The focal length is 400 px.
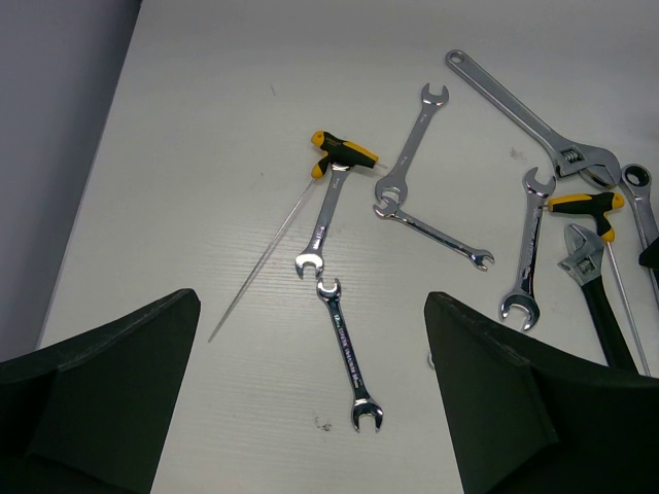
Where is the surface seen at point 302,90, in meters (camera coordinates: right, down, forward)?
(-0.027, -0.196, 0.480)

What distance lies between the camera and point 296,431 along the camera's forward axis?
14.14 inches

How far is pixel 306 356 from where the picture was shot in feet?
1.25

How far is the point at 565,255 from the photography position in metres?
0.41

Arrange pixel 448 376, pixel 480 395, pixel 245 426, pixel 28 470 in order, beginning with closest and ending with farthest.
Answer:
pixel 28 470, pixel 480 395, pixel 448 376, pixel 245 426

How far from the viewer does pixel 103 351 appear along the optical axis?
0.288 feet

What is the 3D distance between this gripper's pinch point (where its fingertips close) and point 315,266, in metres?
0.26

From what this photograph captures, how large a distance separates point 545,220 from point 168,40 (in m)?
0.50

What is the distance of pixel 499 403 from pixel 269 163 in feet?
1.30

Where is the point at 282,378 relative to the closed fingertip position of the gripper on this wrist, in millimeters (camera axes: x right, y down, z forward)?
(-34, 99, 225)

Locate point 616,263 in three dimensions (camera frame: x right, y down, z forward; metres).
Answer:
(0.297, 0.010, 0.405)

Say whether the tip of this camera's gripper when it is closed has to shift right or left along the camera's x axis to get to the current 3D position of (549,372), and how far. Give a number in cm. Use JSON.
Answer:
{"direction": "right", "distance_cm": 4.6}

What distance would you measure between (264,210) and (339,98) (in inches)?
6.57

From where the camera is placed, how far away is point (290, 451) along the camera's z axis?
35.4 cm

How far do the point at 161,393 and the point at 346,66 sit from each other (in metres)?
0.47

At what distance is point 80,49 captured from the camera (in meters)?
0.46

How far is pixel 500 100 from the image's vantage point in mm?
470

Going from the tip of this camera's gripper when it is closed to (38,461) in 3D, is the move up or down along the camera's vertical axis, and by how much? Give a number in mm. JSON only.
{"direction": "down", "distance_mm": 19}

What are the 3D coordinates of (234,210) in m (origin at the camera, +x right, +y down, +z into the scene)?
(-0.096, -0.046, 0.430)

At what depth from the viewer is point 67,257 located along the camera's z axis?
41.6cm

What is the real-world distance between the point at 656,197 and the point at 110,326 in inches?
21.00

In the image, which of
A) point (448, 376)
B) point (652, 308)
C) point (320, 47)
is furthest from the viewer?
point (320, 47)

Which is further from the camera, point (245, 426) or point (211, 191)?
point (211, 191)

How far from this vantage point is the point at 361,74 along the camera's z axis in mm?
486

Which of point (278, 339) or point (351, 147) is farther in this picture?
point (351, 147)

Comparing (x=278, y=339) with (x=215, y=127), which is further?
(x=215, y=127)

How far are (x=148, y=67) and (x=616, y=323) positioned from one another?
0.59 m
